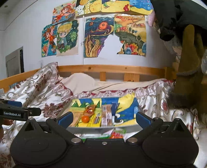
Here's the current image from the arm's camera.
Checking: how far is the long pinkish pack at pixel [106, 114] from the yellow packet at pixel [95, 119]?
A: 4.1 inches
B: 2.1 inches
B

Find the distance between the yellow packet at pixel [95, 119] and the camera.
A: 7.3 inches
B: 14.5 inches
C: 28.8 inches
B

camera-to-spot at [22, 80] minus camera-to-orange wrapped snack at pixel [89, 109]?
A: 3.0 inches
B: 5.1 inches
A

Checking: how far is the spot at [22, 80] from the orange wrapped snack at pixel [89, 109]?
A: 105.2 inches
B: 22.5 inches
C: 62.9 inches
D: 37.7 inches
B

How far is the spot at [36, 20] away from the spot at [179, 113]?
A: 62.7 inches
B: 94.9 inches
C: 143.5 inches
A

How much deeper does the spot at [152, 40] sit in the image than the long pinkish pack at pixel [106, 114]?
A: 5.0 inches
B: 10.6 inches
B

